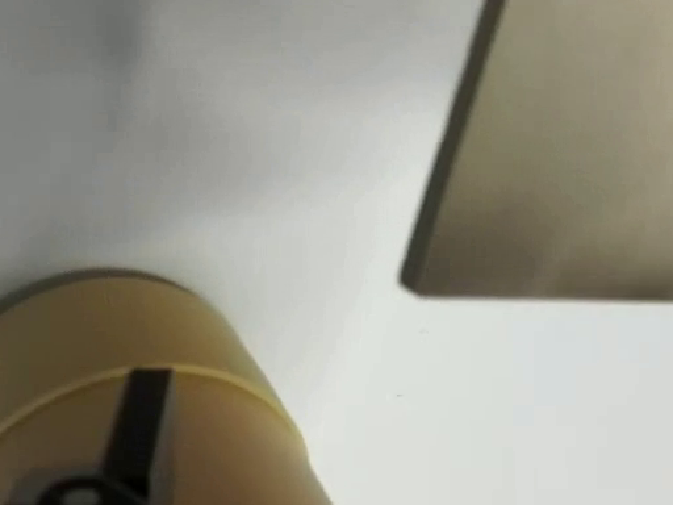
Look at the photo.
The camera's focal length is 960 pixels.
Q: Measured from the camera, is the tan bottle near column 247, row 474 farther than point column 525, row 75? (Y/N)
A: Y
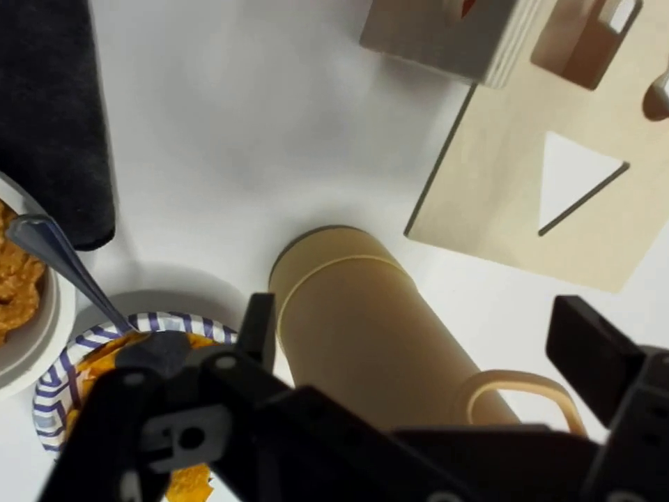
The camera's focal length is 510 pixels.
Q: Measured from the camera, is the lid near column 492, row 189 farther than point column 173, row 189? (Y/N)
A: N
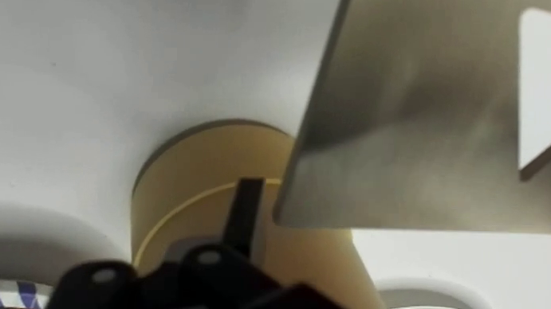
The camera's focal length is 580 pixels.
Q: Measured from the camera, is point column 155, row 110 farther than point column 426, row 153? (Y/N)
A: Y
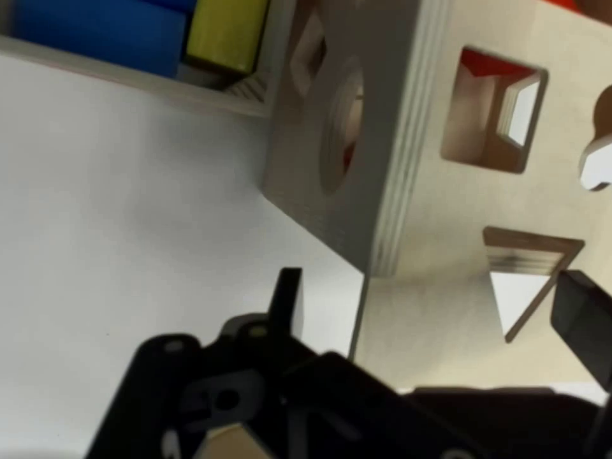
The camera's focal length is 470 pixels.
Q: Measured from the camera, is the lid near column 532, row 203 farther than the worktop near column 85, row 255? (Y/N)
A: N
